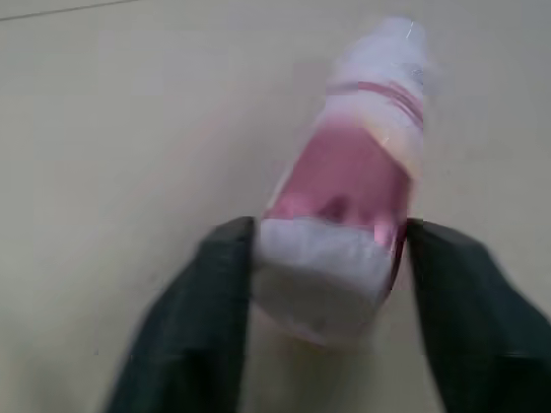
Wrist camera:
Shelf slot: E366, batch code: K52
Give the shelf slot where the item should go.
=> The item should go in shelf slot E366.
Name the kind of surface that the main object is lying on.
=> A plain, pale surface
Tell me the distance from the viewpoint to the white tube at (359,169). (Unit: centimeters)
=> 9.3 cm
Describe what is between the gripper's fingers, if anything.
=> A pink and white bottle-like object is between the gripper's fingers.
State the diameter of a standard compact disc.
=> 12 centimetres
Depth to the spot at (458,244), please. (Unit: centimeters)
=> 8.0 cm
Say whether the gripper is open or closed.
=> The gripper is open, with its two fingers apart.
How far into the scene is the spot at (281,193), counting from the camera in centimeters?
=> 9.5 cm
What's the 3D distance the spot at (256,300) to the white tube at (359,169) in centimeters?
=> 3.9 cm
